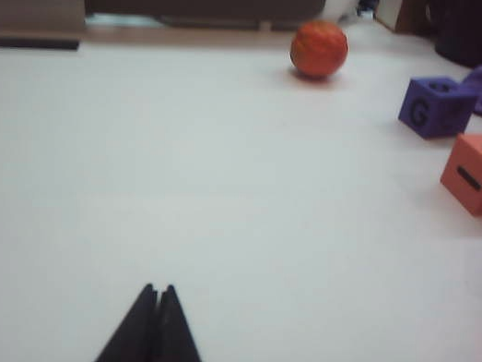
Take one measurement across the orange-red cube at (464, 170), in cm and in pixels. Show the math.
Real size ≈ 6.6 cm
Endpoints: (464, 133), (464, 208)
Size in the image = 208 − 133 = 75 px
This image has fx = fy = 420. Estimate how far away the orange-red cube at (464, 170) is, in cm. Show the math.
Depth = focal length × real size ÷ size in the image = 420 × 6.6 ÷ 75 = 37.0 cm
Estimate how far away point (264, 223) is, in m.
0.337
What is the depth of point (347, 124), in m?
0.489
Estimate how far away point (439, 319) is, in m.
0.270
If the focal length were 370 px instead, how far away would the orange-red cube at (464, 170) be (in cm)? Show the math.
Depth = focal length × real size ÷ size in the image = 370 × 6.6 ÷ 75 = 32.6 cm
